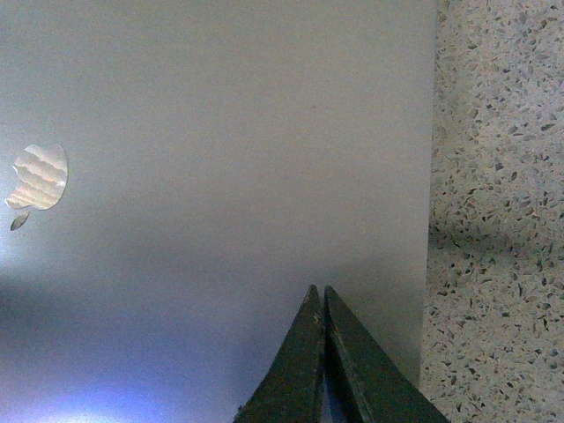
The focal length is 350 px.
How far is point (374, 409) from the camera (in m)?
0.060
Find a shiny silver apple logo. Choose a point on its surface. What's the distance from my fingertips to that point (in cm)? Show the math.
Where the fingertips would meet: pixel (310, 294), depth ≈ 10.0 cm
Shiny silver apple logo: pixel (41, 171), depth ≈ 12.8 cm
Ahead = object depth − fingertip depth = 12.8 − 10.0 = 2.8 cm
Right of the fingertips ≈ -9.6 cm
Down from the fingertips ≈ -3.9 cm
Straight-line distance = √(ahead² + right² + down²) = √(2.8² + (-9.6)² + (-3.9)²) = 10.7 cm
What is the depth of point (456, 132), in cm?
13.4
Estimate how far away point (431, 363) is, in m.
0.129
